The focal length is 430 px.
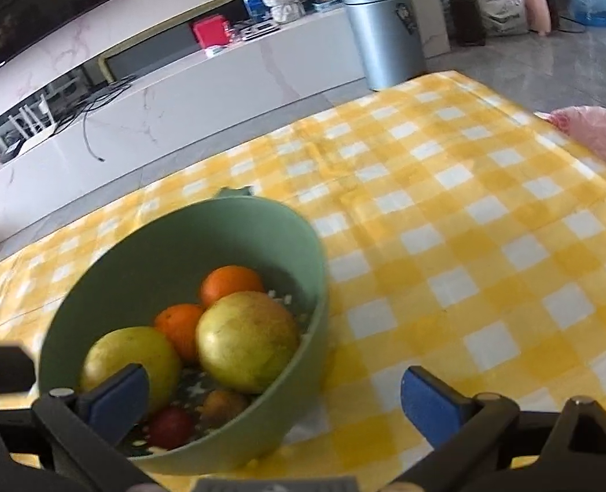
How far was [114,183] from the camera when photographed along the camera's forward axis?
164.7 centimetres

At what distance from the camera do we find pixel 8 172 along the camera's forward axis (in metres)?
1.512

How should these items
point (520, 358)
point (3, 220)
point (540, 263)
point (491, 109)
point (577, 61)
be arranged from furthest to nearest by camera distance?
point (3, 220)
point (577, 61)
point (491, 109)
point (540, 263)
point (520, 358)

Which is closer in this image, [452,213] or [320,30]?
[452,213]

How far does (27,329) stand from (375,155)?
418mm

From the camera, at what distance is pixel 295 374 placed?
18.2 centimetres

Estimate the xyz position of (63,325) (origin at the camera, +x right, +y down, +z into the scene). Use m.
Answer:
(-0.163, 0.053, 0.261)

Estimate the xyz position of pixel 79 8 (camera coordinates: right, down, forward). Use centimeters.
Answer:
(-87.0, -96.5, 137.3)

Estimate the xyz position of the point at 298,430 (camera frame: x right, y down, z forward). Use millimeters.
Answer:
(-2, 107, 236)

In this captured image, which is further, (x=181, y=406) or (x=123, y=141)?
(x=123, y=141)

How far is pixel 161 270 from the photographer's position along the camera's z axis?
315 mm

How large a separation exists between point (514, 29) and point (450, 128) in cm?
169.6

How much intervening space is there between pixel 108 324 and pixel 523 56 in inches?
71.06

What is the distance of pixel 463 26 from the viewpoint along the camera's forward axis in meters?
1.636

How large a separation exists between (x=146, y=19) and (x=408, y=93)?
1.493 m

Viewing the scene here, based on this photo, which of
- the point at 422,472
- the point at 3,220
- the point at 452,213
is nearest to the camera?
the point at 422,472

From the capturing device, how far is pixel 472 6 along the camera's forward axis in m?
1.572

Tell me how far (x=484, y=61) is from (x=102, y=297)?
1704 mm

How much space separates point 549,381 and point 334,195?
0.253 metres

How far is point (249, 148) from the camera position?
1.763 feet

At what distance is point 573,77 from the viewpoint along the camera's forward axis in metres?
1.288

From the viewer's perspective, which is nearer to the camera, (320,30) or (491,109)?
(491,109)

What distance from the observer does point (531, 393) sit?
208mm
